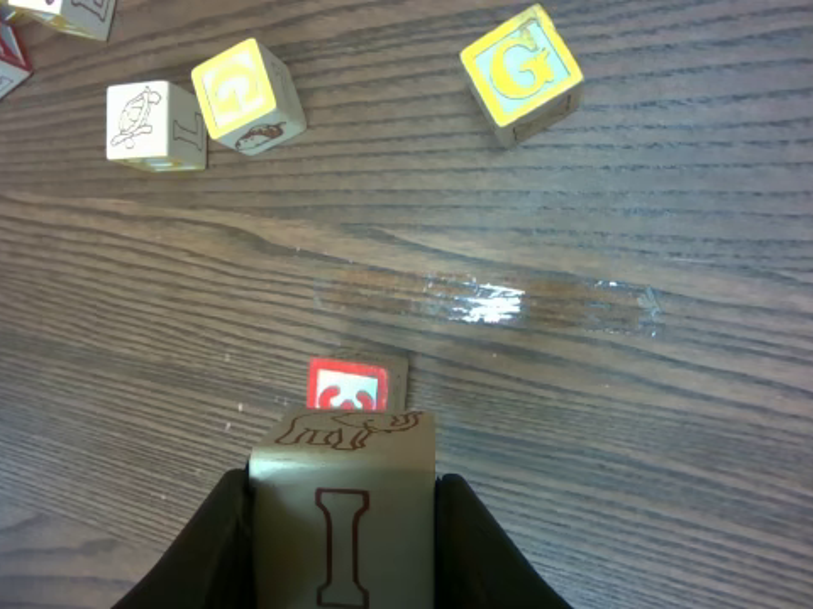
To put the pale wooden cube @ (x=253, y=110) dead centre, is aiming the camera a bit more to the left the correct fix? Yes
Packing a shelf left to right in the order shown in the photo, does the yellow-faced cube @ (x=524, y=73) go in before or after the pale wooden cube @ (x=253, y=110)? After
